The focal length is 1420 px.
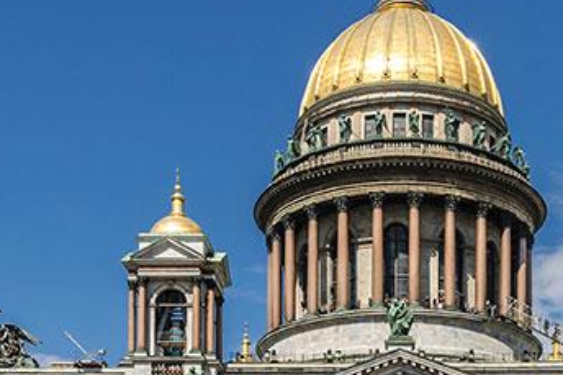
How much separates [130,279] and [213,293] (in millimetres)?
4240

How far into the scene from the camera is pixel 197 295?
2791 inches

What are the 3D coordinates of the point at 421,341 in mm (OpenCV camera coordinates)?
(7715, 8505, 77921)

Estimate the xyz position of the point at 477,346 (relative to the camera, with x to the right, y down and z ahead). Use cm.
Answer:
(1093, 889, 7871)

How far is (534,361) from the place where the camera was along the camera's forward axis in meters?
75.9

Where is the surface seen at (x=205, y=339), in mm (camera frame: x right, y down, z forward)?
(-3762, 7547, 70548)

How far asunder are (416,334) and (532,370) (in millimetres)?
8594

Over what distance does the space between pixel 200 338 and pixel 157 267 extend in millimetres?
4209

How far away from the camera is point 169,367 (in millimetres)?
70431

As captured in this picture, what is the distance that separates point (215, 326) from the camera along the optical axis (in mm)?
71608

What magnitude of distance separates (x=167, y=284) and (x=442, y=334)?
16.4m

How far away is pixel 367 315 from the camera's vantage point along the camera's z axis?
78.8 metres

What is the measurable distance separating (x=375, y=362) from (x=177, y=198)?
1748cm

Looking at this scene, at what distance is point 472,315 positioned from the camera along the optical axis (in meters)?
79.0

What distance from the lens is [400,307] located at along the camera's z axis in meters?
66.6

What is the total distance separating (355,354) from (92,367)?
13.9 m

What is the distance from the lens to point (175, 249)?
71.7 m

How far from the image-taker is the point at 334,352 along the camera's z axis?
78.5 m
